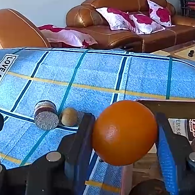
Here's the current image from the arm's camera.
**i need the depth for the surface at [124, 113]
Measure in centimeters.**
10.5 cm.

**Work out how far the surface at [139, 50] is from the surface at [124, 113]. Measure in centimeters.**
205.1 cm.

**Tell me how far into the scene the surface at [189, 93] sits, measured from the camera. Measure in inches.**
11.0 in.

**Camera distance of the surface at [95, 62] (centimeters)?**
34.4 cm.

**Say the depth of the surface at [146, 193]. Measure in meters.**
0.155 m.

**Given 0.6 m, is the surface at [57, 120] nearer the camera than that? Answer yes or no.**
Yes.

